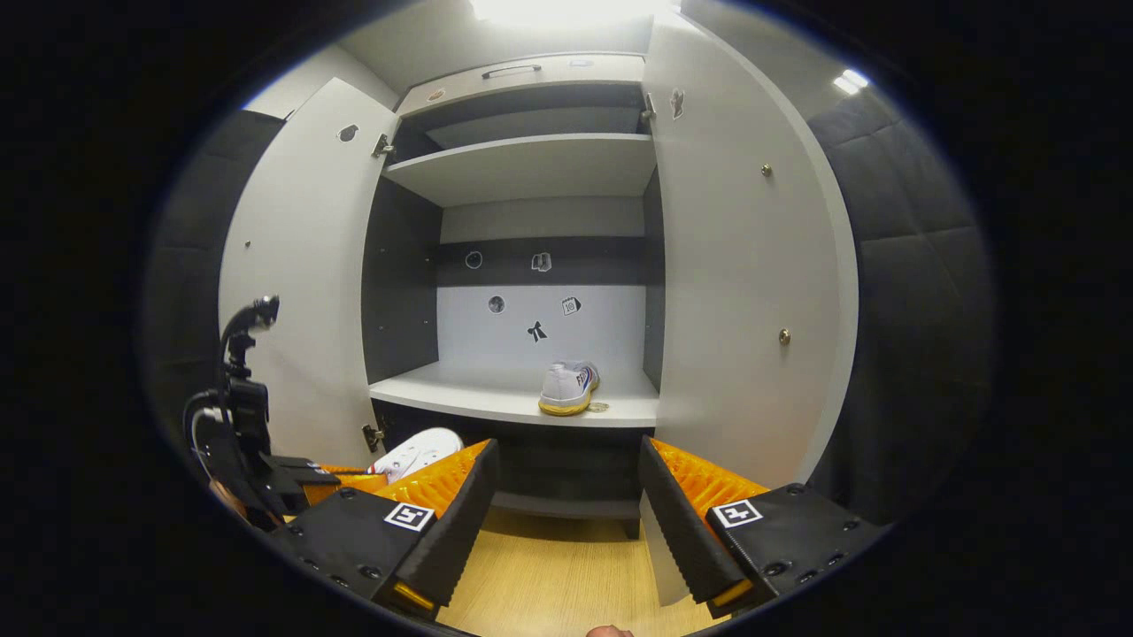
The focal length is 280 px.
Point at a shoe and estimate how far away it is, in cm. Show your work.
Location: (572, 379)
Edges: (543, 381), (591, 392)
Span in the image = √((591 - 543)² + (392 - 381)²) = 49 px
Physical span ≈ 6.6 cm
Depth = focal length · physical span / span in the image = 280 · 6.6 / 49 = 37.7 cm
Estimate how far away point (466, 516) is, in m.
0.08
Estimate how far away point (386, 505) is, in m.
0.06
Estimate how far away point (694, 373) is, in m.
0.23
